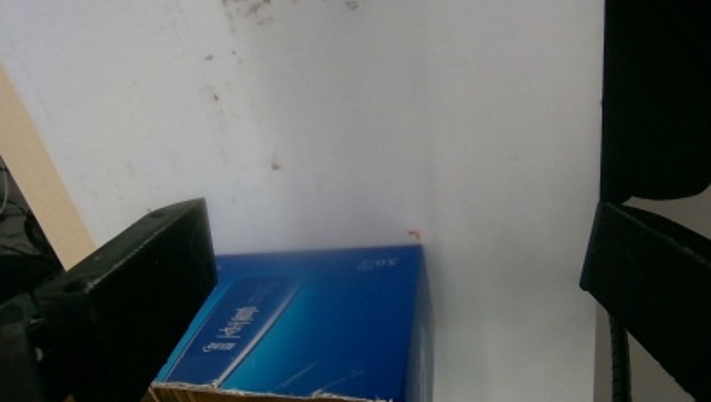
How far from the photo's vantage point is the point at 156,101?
1.095 ft

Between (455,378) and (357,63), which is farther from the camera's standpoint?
(455,378)

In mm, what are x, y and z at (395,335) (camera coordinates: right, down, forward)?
(25, 83, 232)

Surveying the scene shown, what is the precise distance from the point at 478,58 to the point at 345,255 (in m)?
0.19

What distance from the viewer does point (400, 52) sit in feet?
0.90

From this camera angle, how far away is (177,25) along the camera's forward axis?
30.3 centimetres

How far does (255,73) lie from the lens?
305mm

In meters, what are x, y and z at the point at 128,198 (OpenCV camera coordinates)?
(-0.231, -0.003, 0.384)

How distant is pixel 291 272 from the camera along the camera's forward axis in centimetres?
32.7

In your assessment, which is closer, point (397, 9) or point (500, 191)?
point (397, 9)

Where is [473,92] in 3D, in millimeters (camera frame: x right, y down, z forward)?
(87, -80, 275)

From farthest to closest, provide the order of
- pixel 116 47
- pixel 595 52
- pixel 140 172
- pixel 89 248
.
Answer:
pixel 89 248, pixel 140 172, pixel 116 47, pixel 595 52

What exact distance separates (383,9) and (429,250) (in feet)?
0.65

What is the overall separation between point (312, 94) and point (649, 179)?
13.53 inches

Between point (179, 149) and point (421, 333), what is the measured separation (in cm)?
26.7

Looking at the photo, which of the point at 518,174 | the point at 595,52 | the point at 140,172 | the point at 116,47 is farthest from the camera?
the point at 140,172

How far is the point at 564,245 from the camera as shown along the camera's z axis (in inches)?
12.00

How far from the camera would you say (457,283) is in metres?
0.34

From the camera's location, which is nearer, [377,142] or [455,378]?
[377,142]

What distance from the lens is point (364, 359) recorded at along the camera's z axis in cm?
21.7

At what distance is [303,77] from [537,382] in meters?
0.36

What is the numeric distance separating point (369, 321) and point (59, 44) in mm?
357

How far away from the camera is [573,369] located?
1.149 feet
